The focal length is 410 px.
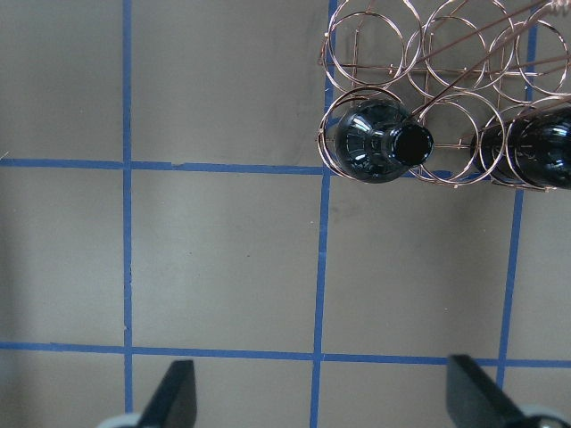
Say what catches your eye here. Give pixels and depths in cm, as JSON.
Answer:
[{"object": "basket", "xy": [419, 53], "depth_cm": 45.1}]

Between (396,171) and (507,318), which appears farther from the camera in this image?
(507,318)

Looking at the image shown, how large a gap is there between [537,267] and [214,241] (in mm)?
408

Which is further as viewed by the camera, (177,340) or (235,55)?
(177,340)

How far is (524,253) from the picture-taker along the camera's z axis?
51.6cm

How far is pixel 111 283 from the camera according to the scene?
1.723ft

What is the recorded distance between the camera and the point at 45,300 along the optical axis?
0.53 meters

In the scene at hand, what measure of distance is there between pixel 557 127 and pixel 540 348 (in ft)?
1.07

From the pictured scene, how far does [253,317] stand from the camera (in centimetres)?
52.9

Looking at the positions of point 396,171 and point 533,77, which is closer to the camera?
point 396,171

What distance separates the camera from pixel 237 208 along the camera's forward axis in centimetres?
51.2

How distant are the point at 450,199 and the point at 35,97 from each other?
521 millimetres

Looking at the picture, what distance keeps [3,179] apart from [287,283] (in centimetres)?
37.8

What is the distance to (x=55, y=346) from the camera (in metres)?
0.54

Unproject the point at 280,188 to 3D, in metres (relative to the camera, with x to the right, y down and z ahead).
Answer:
(-0.013, -0.028, 0.509)

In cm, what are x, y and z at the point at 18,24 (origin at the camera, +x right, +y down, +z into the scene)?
(-32.5, -22.3, 48.7)

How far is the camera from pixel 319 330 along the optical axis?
531 mm

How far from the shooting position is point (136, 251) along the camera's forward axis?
1.706 ft
